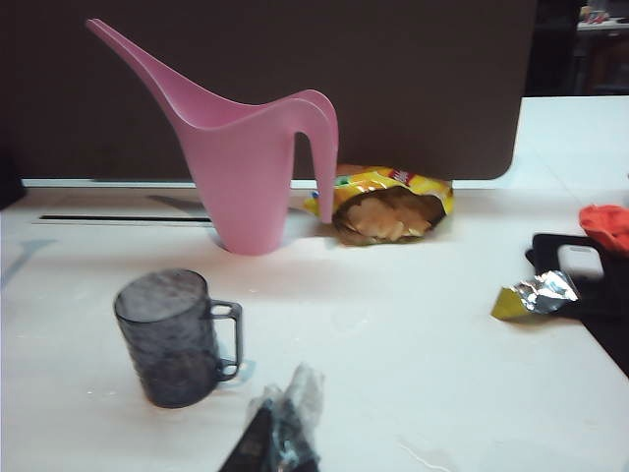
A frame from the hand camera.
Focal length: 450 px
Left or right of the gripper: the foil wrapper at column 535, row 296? right
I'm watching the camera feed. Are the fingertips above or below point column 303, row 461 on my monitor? above
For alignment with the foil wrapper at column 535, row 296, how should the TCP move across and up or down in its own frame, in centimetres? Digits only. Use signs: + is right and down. 22.9, 22.2
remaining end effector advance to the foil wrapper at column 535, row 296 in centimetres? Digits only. 31.3
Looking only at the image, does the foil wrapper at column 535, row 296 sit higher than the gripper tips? yes
